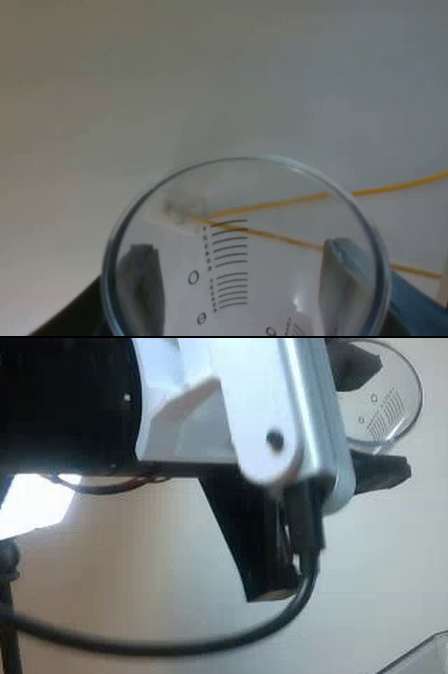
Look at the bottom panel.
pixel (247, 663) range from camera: 1402 mm
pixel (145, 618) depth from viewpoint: 1526 mm
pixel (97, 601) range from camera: 1590 mm
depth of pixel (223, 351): 291 mm
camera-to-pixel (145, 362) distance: 320 mm
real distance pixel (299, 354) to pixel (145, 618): 1281 mm
